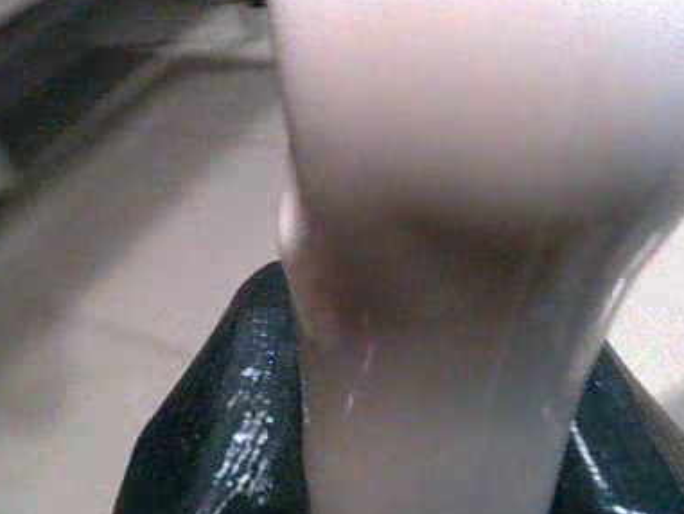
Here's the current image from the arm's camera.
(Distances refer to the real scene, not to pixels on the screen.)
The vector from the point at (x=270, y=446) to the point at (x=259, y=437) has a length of 0.1 centimetres.
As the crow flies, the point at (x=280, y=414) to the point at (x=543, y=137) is 3.0 centimetres.
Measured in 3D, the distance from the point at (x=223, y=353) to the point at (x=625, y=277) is 3.6 centimetres.
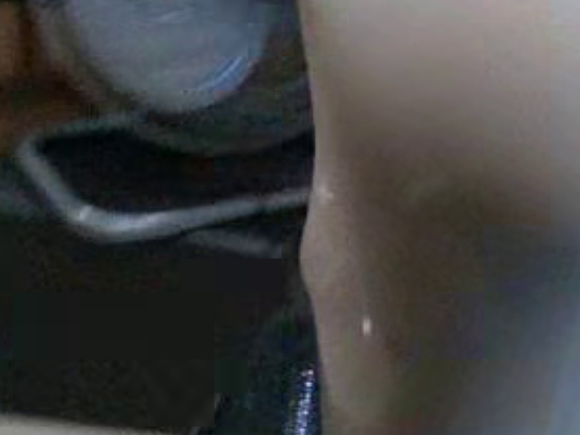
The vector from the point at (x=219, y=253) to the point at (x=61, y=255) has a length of 15.4 centimetres.
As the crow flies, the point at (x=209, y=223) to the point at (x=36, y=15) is 24.8 centimetres.
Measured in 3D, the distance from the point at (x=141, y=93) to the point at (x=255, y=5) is 13.6 centimetres.
